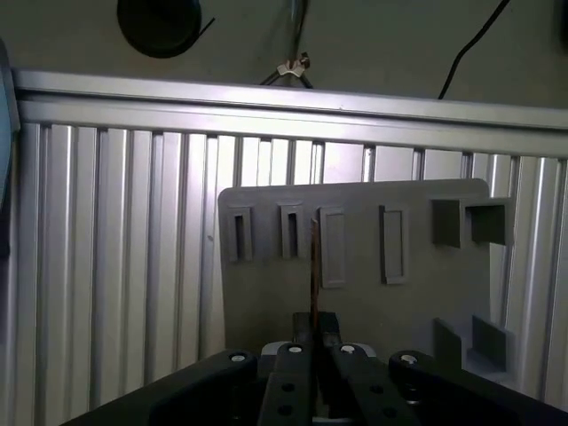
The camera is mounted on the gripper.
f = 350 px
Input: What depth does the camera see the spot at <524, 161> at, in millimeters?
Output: 277 millimeters
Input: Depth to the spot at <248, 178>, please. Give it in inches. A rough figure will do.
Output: 10 inches
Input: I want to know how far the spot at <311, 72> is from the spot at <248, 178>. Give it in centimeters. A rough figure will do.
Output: 91 centimeters
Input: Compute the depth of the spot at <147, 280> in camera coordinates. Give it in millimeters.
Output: 261 millimeters
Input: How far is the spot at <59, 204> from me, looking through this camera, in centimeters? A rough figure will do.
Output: 25 centimeters
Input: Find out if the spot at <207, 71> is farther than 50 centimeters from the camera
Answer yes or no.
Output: yes
